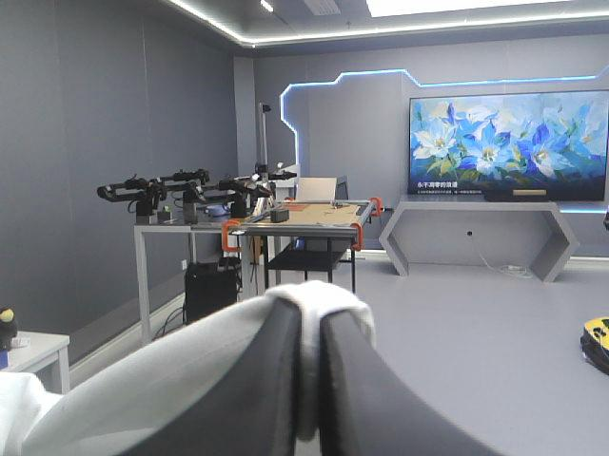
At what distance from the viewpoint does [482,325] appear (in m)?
3.40

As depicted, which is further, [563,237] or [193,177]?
[563,237]

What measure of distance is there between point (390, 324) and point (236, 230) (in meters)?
1.54

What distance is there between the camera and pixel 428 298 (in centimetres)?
395.8

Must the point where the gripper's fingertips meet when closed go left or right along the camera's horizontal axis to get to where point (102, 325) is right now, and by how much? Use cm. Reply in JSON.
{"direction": "left", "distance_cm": 137.2}

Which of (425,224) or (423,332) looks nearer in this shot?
(423,332)

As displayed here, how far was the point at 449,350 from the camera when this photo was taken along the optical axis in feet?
9.93

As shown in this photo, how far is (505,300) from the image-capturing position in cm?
389.3

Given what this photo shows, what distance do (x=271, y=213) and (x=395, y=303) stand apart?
170.8 cm

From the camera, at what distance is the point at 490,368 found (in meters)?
2.80

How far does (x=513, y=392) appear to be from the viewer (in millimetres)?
2536

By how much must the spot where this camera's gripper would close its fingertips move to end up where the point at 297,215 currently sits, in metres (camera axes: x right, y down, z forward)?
(-0.038, 0.023, 2.661)

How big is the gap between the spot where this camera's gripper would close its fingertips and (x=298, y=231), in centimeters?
229.4

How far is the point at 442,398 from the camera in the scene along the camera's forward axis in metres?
2.50

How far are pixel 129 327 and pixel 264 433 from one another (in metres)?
3.75

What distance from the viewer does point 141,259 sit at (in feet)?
9.44

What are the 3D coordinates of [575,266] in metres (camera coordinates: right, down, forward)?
(2.730, 0.610, 4.771)

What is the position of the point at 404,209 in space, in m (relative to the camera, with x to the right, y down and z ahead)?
(1.047, 0.036, 4.859)

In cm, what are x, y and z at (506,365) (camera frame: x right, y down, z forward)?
(121.5, 95.6, 283.8)

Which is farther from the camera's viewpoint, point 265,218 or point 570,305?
point 570,305

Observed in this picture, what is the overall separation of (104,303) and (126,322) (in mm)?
266

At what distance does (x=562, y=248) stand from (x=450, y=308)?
1.43 meters

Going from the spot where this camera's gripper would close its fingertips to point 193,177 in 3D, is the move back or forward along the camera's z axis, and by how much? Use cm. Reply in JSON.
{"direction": "forward", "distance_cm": 289.1}

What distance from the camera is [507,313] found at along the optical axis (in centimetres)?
361.9

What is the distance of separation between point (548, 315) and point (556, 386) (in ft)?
3.53
